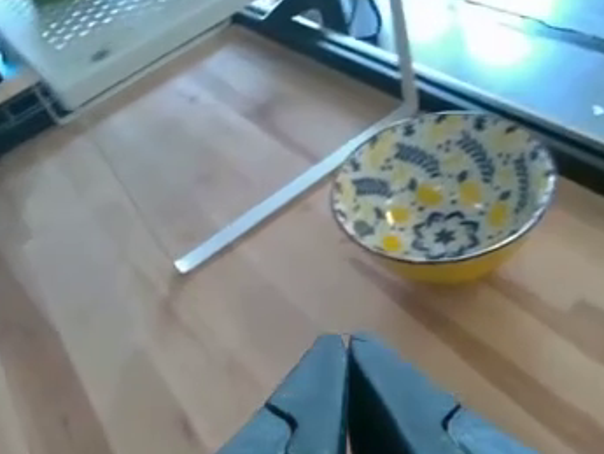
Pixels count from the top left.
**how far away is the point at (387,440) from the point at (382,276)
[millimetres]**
approx. 281 millimetres

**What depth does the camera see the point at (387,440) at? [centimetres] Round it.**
approx. 7 centimetres

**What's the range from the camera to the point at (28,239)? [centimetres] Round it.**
approx. 48 centimetres

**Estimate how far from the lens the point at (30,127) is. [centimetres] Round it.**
approx. 61 centimetres

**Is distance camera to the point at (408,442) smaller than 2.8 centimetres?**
nope

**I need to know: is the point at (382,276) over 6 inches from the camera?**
yep

